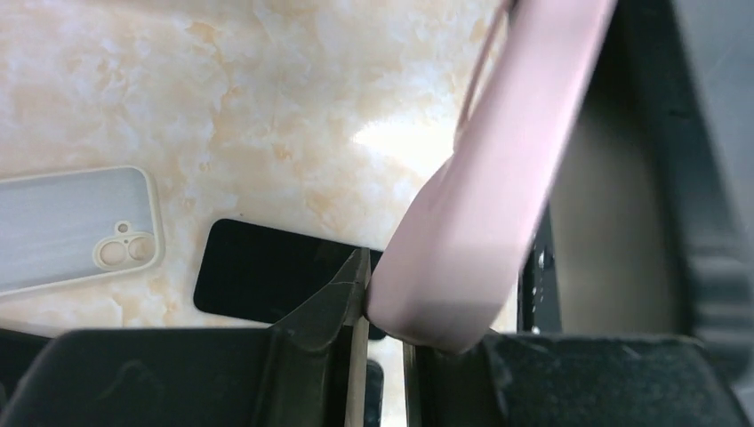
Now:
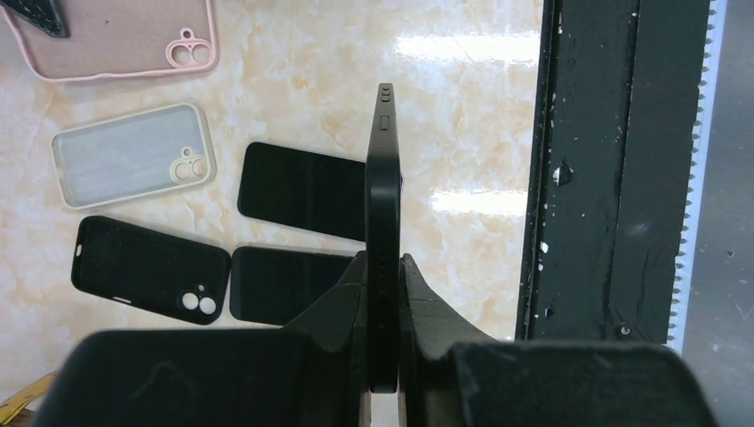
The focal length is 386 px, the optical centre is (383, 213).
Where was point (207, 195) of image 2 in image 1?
[146, 285]
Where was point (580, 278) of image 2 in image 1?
hidden
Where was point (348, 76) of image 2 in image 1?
[338, 151]
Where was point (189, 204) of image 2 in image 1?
[117, 298]
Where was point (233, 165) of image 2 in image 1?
[189, 247]
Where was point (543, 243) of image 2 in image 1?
[535, 328]
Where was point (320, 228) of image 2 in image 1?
hidden
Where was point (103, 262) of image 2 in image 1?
out of view
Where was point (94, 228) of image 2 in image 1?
out of view
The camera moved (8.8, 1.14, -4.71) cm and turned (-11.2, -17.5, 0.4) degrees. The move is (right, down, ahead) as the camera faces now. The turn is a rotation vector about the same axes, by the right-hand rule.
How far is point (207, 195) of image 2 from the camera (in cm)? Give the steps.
Match in image 1: (146, 285)
Lens distortion: small
Without the rotation = (146, 285) rotated by (11.2, 17.5, -0.4) degrees = (289, 205)
Disparity in x = 289 − 207 = 82 px
Pixels from centre = 289 − 383 = -94 px
Depth = (focal length × move right − pixels from centre × move ahead) / disparity = (386 × 8.8 − (-94) × (-4.71)) / 82 = (3396.8 − 442.74) / 82 = 2954.06 / 82 = 36.0 cm
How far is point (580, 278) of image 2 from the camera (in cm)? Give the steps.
Match in image 1: hidden, so can't triangulate
Depth by eye ≈ 33.7 cm
